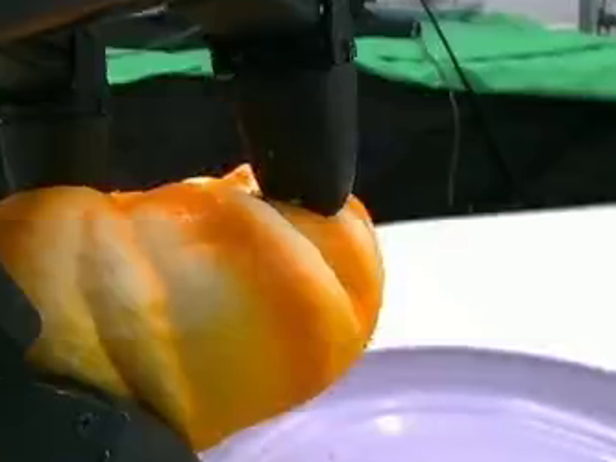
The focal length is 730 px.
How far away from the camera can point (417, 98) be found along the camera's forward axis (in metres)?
0.763

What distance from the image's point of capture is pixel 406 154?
77.6cm

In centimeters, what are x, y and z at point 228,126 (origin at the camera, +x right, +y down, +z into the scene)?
(-8.0, -10.6, 72.6)

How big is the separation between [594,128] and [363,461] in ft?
2.172

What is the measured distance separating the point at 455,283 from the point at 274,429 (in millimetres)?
221

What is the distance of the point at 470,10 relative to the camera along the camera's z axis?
152.8 cm

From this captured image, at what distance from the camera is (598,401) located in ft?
0.917

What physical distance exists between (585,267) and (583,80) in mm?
382

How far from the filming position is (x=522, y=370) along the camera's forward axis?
286 millimetres

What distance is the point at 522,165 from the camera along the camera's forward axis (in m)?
0.816

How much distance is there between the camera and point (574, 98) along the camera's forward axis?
79.6 cm

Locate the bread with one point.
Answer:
[197,292]

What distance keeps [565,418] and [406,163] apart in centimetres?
51.9

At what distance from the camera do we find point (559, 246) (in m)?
0.519

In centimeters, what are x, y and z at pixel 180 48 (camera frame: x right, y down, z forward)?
(-15.8, -22.7, 88.0)
